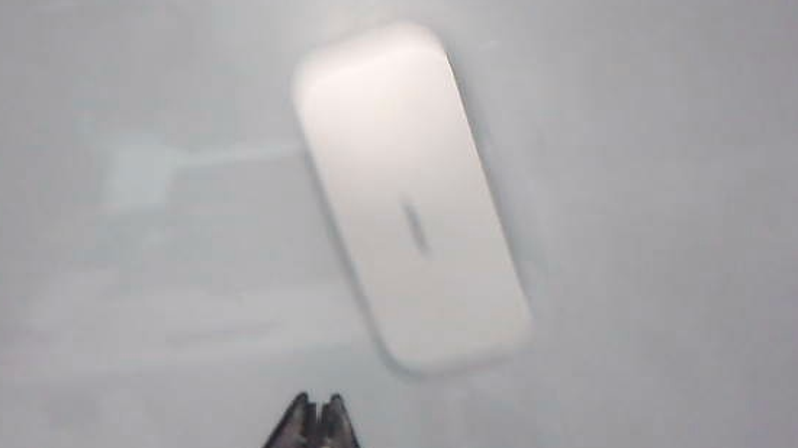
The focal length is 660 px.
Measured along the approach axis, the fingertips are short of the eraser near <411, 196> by 0.160 m.
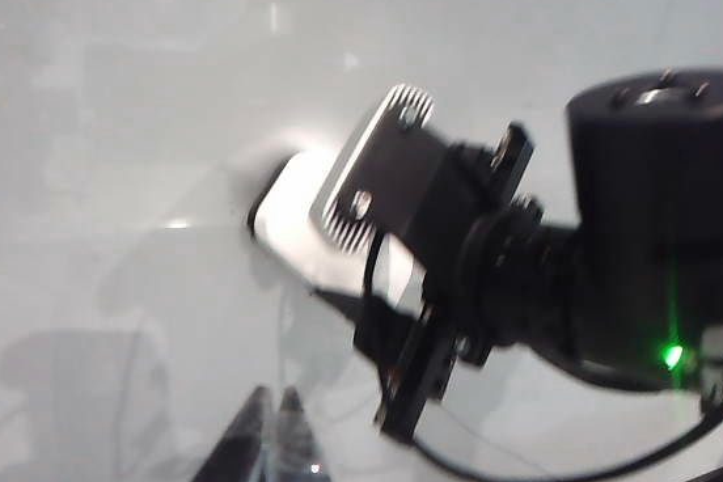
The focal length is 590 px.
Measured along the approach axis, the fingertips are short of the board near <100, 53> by 0.208 m.
